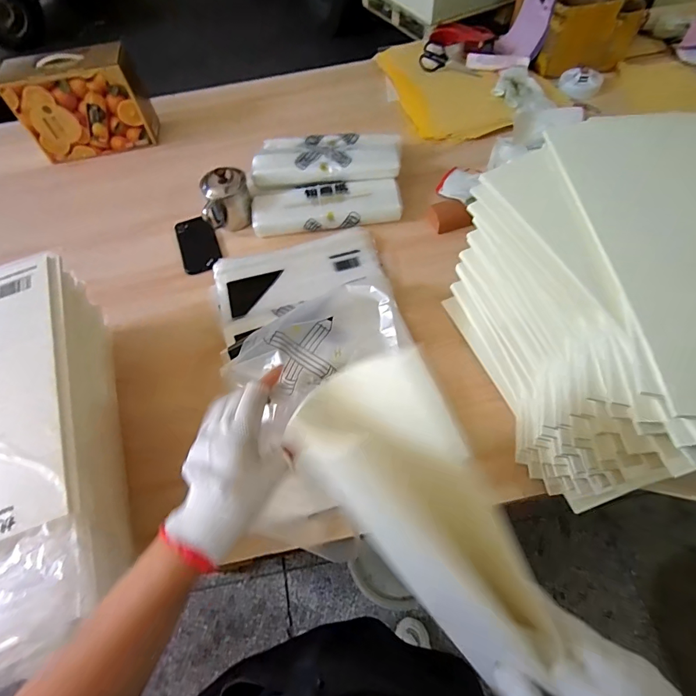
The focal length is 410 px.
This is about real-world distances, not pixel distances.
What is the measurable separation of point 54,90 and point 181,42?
1384 mm

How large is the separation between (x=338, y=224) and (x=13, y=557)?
26.46 inches

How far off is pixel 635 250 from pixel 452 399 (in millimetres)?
322

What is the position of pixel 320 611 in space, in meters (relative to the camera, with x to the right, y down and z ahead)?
(-0.076, 0.738, 1.142)

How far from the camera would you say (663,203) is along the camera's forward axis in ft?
1.736

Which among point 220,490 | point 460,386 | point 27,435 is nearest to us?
point 220,490

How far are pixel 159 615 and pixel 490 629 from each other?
24.7 cm

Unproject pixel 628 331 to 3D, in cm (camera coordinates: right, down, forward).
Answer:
(23.2, -1.4, 34.4)

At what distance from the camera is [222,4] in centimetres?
221.6

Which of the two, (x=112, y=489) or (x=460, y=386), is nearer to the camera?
(x=112, y=489)

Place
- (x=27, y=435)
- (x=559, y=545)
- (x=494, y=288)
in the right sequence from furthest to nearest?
(x=559, y=545), (x=494, y=288), (x=27, y=435)

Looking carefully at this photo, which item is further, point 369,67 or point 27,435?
point 369,67

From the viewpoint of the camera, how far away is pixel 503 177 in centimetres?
48.0

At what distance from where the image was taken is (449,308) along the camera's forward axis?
0.693m

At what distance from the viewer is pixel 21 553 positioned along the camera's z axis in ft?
1.183

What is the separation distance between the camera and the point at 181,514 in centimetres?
33.0

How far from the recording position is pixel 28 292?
1.693 feet

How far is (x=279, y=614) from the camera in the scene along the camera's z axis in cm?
114.6

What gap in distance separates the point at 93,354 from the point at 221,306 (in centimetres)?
21.5

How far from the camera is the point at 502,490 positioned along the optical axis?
55.6 centimetres

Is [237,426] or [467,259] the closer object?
[237,426]

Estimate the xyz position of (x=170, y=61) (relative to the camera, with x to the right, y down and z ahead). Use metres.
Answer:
(-0.782, -1.266, 1.764)

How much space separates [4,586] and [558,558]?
128.2cm
